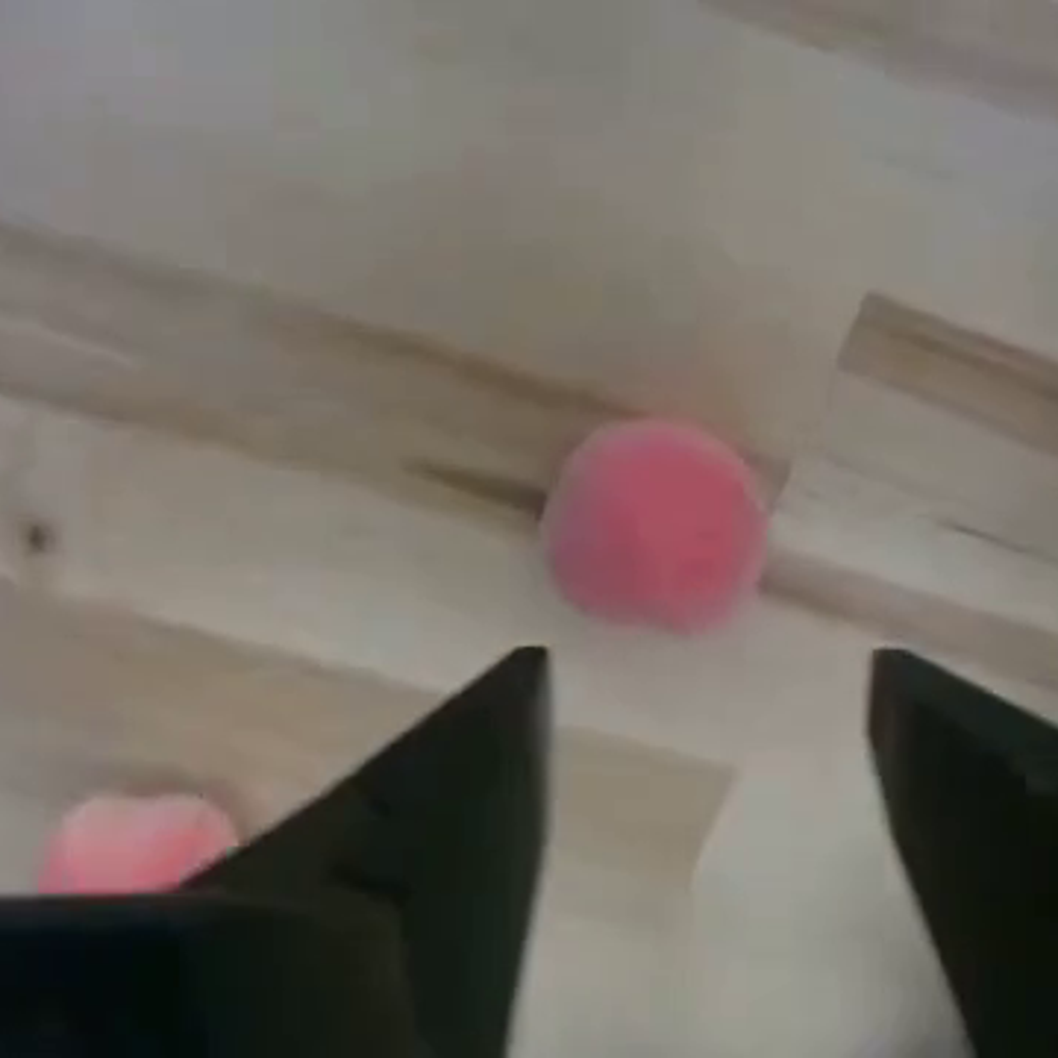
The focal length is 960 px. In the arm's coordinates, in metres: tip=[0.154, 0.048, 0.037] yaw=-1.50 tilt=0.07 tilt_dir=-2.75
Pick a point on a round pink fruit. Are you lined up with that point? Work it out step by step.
Round pink fruit: pixel (656, 527)
Where the gripper would land: (716, 573)
Offset right in the image ~ -0.009 m
Offset up in the image ~ 0.007 m
Image right, in the arm's axes = (cos(yaw), sin(yaw)) = (cos(-1.50), sin(-1.50)) = (0.071, -0.997)
Image up, in the arm's axes = (-sin(yaw), cos(yaw)) = (0.997, 0.071)
Move = offset right * image right + offset up * image up = -0.009 * (0.071, -0.997) + 0.007 * (0.997, 0.071) = (0.006, 0.009) m
Target = tip + move = (0.154, 0.048) + (0.006, 0.009) = (0.160, 0.057) m
Length of the move = sqrt(0.006**2 + 0.009**2) = 0.011 m
Lined up (within 0.02 m)? 0.011 < 0.02, so yes
